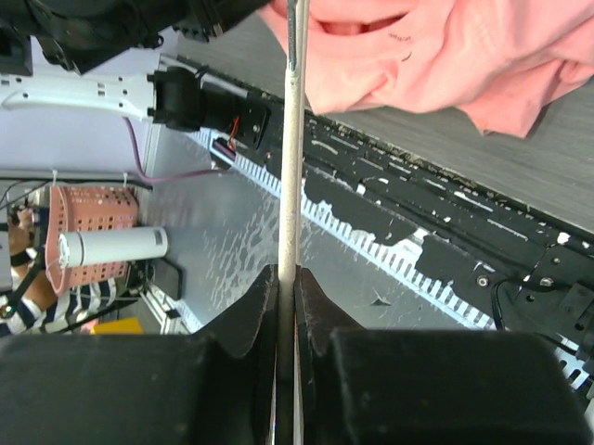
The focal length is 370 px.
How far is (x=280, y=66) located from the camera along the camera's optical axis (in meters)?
0.547

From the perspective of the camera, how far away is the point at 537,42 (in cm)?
26.5

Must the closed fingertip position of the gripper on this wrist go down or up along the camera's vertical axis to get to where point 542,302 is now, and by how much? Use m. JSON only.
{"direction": "down", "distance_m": 0.051}

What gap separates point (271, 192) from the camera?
1.887ft

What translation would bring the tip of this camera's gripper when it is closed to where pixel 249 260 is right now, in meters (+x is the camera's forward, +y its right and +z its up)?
(0.476, -0.071, -0.039)

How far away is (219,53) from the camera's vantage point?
65.4cm

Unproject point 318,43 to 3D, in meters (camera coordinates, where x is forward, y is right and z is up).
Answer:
(0.412, 0.031, 0.209)

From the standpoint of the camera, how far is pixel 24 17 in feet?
0.777

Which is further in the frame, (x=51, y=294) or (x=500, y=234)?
(x=51, y=294)

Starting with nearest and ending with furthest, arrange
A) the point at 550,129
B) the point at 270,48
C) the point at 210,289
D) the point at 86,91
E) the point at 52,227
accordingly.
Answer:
the point at 550,129 < the point at 86,91 < the point at 270,48 < the point at 210,289 < the point at 52,227

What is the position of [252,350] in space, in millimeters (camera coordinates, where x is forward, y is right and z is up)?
(61, -7, -21)

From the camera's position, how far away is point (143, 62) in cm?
79.9

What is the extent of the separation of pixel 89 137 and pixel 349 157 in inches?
23.82

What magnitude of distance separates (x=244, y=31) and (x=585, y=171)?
0.521 m

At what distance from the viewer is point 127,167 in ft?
2.868

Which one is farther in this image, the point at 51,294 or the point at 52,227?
the point at 51,294

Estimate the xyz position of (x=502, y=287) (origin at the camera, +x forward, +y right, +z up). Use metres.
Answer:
(0.346, 0.202, -0.059)

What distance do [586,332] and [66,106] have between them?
0.580 meters

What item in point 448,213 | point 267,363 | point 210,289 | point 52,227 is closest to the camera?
point 267,363

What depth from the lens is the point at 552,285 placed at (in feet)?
1.045

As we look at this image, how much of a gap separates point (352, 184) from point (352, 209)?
32 millimetres

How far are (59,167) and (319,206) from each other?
1.966 ft

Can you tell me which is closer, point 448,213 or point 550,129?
point 550,129

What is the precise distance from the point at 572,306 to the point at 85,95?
590 mm

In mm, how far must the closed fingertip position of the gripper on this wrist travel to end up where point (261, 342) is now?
75

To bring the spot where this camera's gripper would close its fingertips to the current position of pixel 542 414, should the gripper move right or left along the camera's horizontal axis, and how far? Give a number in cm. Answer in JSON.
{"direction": "right", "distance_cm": 2.3}

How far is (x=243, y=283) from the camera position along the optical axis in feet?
2.104
